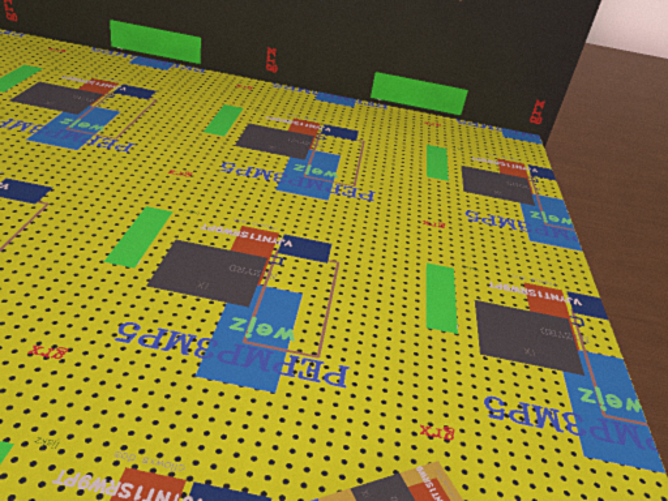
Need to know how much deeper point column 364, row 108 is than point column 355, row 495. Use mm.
432
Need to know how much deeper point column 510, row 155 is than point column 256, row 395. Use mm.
328
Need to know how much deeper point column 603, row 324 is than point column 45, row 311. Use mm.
76
